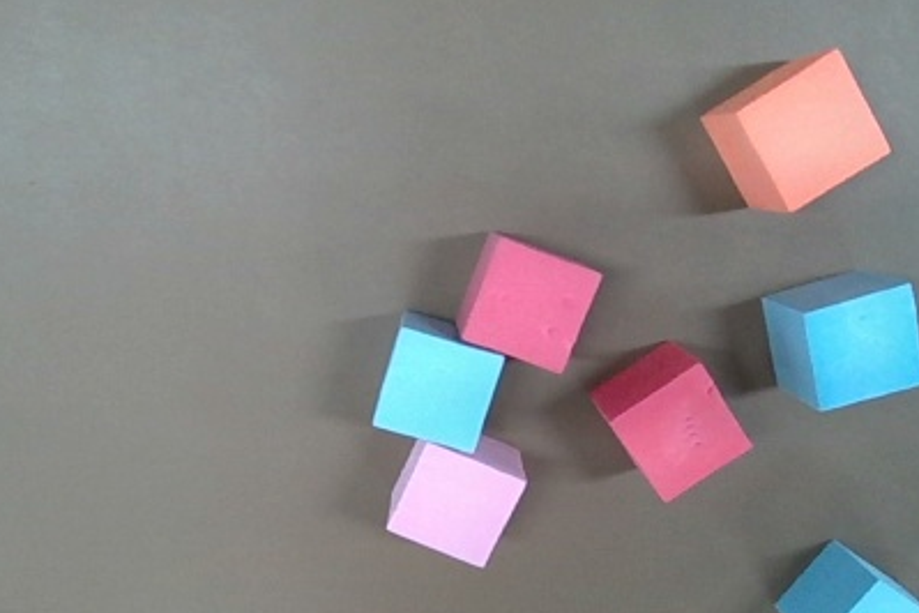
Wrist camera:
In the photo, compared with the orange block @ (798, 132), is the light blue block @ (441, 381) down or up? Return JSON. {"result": "down"}
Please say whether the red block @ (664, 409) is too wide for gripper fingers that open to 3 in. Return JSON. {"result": false}
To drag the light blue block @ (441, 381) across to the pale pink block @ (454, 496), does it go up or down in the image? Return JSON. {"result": "down"}
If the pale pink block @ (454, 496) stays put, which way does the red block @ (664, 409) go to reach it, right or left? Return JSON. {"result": "left"}
